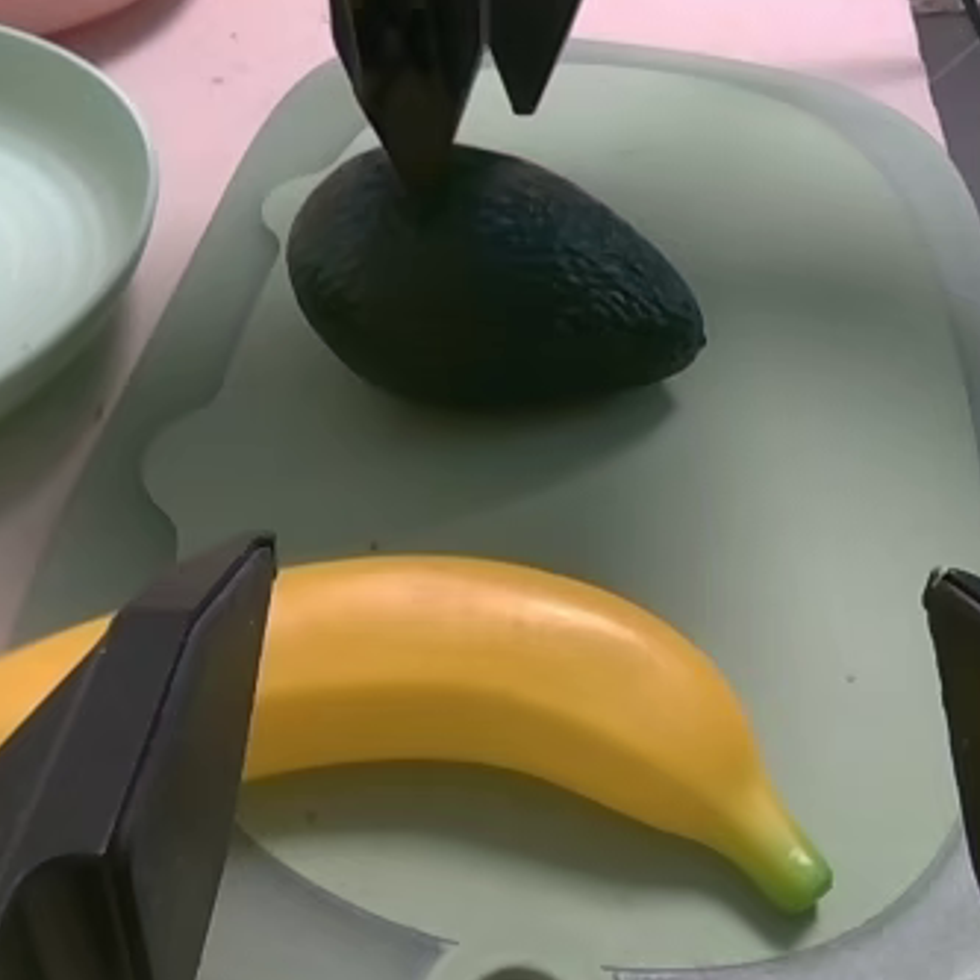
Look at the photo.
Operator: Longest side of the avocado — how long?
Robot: Approx. 8.4 cm.
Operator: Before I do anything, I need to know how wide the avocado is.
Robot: Approx. 5.3 cm.
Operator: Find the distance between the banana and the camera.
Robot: Approx. 18.3 cm.
